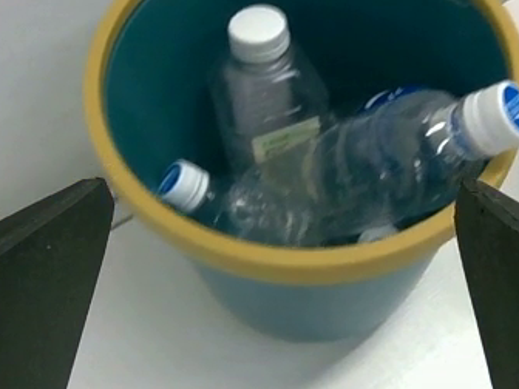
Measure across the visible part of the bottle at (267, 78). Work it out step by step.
Real size ≈ 7.5 cm
Opposite edges: (215, 104), (306, 59)
Size in pixels = √((306 - 215)² + (104 - 59)²) = 102 px
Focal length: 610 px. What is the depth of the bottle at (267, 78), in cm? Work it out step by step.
Distance from the camera = focal length × real size / size in pixels = 610 × 7.5 / 102 = 44.9 cm
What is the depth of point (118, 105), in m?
0.355
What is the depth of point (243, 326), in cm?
52.7
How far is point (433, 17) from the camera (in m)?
0.406
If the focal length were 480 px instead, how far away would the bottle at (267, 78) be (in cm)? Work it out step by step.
Distance from the camera = focal length × real size / size in pixels = 480 × 7.5 / 102 = 35.3 cm
